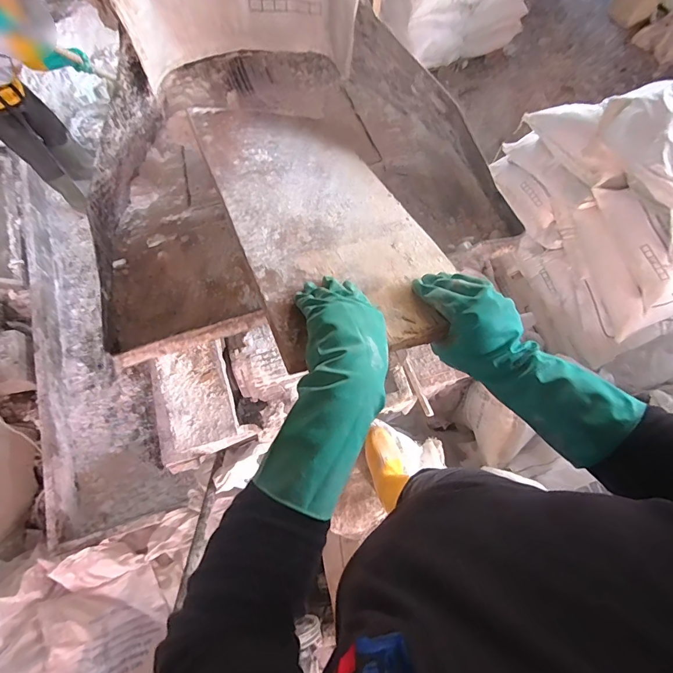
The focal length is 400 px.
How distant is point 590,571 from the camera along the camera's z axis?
0.773 ft

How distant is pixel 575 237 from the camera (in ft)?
5.83

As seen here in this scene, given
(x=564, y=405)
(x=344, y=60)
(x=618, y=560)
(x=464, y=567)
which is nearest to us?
(x=618, y=560)

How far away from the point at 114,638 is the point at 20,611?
0.46 meters

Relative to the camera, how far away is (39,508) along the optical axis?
2069 mm

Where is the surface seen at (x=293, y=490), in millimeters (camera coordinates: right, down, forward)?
(-35, 126, 328)

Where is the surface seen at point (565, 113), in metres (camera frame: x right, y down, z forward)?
(0.981, -0.956, 1.705)

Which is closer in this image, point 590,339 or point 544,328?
point 590,339

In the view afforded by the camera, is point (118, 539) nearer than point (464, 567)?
No

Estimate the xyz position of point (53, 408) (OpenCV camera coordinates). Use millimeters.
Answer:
(-1600, 409, 2255)

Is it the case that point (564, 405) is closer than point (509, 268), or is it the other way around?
point (564, 405)

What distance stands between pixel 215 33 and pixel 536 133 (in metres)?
1.59

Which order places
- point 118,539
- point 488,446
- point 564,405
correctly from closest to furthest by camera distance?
point 564,405 → point 488,446 → point 118,539

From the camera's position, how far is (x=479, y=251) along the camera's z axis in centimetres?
67.4

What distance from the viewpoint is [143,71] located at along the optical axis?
75.1 centimetres

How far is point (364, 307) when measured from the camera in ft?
1.37

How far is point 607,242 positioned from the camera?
1.58m

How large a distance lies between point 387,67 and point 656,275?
1290mm

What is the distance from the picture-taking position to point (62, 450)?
2.21 m

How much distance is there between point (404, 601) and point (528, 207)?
204.2 centimetres

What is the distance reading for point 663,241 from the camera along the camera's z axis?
1421 millimetres

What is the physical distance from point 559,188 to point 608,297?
529 millimetres

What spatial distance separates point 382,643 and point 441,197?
2.340ft
